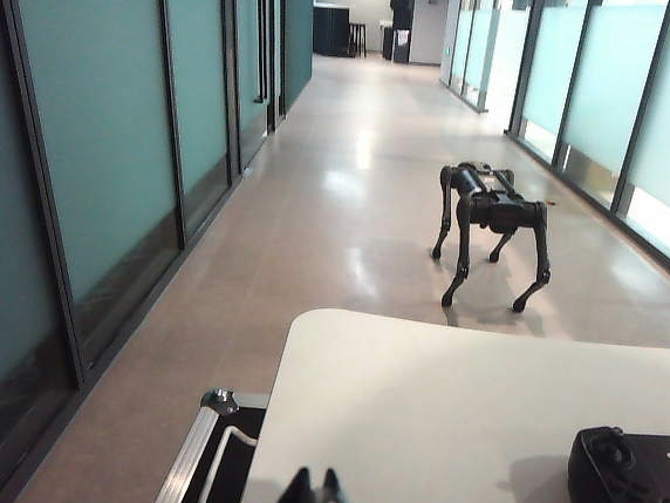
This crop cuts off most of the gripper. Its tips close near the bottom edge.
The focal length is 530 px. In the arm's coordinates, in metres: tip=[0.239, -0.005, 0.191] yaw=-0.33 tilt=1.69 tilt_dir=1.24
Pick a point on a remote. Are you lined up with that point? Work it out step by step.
Remote: pixel (651, 487)
Where the gripper would land if it went straight down: below the image
Error right in the image ≈ 0.211 m
Error up in the image ≈ 0.212 m
Image right, in the arm's axes = (cos(yaw), sin(yaw)) = (cos(-0.33), sin(-0.33)) = (0.946, -0.324)
Image up, in the arm's axes = (-sin(yaw), cos(yaw)) = (0.324, 0.946)
Move = error right * image right + error up * image up = 0.211 * (0.946, -0.324) + 0.212 * (0.324, 0.946) = (0.268, 0.132) m
Target = tip + move = (0.239, -0.005) + (0.268, 0.132) = (0.507, 0.127) m
Distance to move = sqrt(0.268^2 + 0.132^2) = 0.299 m
Lined up (within 0.02 m)? 0.299 >= 0.02, so no
